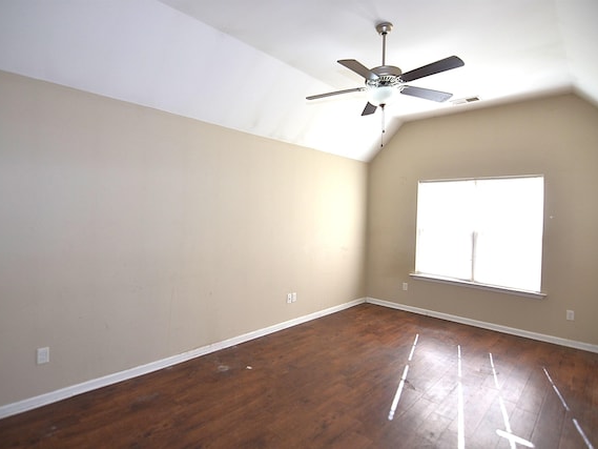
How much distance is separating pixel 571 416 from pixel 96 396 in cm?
372

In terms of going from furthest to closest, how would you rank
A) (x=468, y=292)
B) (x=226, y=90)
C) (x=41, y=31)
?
(x=468, y=292)
(x=226, y=90)
(x=41, y=31)

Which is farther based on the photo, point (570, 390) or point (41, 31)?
point (570, 390)

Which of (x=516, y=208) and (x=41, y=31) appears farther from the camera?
(x=516, y=208)

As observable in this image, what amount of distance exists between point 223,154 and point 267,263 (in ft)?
4.74

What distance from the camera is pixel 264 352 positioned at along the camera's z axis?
11.5ft

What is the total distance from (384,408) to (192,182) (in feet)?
8.77

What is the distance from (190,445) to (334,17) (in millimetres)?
3199

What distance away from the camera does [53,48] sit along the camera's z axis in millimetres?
2246

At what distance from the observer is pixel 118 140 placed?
9.01 feet

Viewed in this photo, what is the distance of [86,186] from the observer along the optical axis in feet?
8.45

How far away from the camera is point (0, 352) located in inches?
87.3

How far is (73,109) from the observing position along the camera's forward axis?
8.20 ft

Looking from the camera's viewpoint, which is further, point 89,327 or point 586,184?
point 586,184

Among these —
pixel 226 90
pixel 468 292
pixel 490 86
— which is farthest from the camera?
pixel 468 292

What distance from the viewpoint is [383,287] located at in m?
5.61

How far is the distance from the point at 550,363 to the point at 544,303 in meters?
0.90

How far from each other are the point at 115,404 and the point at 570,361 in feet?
14.7

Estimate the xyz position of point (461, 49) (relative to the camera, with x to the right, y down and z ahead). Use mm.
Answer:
(1492, -1601, 3004)

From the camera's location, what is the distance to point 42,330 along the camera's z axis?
2.39m

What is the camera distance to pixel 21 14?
2020 millimetres

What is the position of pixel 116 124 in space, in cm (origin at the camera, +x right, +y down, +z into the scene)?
(-158, -86, 273)

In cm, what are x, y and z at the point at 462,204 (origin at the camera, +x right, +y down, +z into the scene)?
(243, -30, 487)
